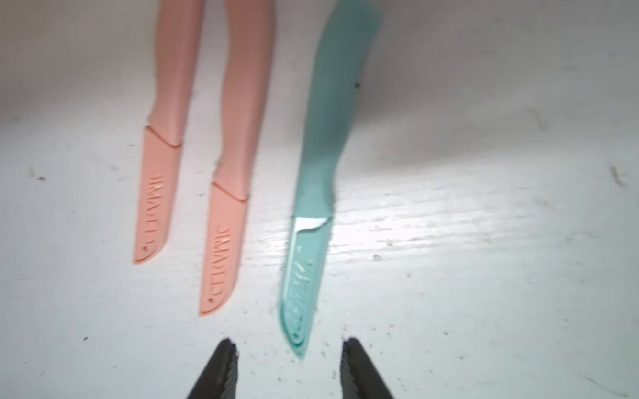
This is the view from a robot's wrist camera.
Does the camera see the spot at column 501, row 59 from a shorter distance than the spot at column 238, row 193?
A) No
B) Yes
B) Yes
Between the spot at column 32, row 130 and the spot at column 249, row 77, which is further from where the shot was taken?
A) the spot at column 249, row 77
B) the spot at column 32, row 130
B) the spot at column 32, row 130
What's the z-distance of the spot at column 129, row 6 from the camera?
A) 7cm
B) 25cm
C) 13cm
C) 13cm
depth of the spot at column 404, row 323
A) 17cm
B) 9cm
A) 17cm
